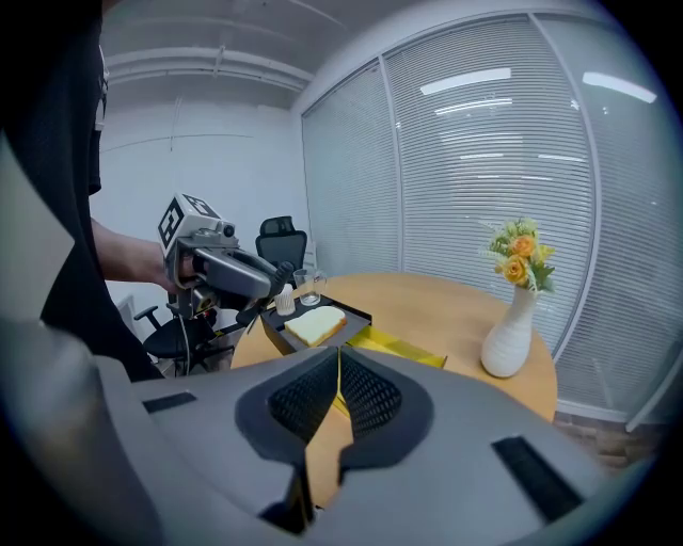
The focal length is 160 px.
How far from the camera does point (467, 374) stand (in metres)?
0.263

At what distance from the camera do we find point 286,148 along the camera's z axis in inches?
62.31

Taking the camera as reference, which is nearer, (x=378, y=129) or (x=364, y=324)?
(x=364, y=324)

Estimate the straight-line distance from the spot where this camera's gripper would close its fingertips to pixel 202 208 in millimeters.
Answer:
246

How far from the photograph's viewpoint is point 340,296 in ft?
2.259

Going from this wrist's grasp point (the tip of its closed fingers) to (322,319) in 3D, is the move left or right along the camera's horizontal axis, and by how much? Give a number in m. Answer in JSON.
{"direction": "left", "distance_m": 0.042}

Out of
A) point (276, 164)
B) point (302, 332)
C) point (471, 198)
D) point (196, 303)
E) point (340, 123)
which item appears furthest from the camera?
point (276, 164)

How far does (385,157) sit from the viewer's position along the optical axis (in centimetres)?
95.9

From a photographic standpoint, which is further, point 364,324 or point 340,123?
point 340,123

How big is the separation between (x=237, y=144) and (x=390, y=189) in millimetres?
1684

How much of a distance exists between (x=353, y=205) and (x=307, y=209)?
0.755 meters

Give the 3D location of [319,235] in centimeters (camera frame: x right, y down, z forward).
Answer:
(-25.0, -38.7, 172.9)

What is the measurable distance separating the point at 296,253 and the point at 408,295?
1.072m

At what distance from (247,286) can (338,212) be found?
1.391 metres

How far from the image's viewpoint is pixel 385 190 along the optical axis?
103.4 cm

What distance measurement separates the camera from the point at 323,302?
0.484 m

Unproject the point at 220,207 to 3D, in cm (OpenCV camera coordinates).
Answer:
(-122.6, -63.5, 133.7)

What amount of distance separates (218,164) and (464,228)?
216.5cm

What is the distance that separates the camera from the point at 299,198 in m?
1.756

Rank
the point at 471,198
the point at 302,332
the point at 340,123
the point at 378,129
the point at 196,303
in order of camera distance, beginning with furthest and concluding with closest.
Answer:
the point at 340,123 → the point at 378,129 → the point at 471,198 → the point at 302,332 → the point at 196,303

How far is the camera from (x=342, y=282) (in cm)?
86.8

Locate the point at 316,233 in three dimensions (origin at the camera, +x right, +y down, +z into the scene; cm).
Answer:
(-29.2, -42.0, 176.7)

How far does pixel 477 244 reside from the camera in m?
0.707

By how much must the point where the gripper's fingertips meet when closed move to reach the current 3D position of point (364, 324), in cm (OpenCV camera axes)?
(6.2, 8.4, 28.7)

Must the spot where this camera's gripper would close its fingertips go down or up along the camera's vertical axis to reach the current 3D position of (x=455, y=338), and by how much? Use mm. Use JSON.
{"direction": "down", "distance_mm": 137}

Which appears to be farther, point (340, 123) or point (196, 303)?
point (340, 123)

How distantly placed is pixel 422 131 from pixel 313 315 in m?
1.147
